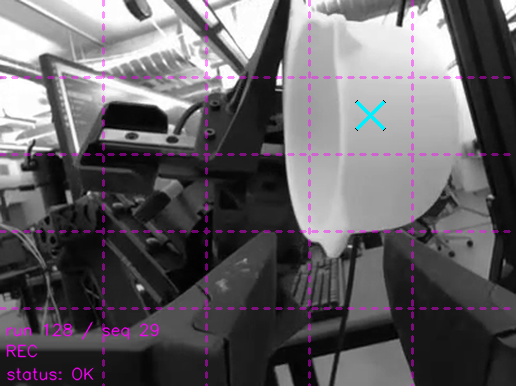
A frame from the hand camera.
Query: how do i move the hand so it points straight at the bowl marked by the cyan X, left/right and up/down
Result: Right 0.013 m, up 0.033 m.
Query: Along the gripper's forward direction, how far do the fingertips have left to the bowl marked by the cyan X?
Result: 0.021 m.
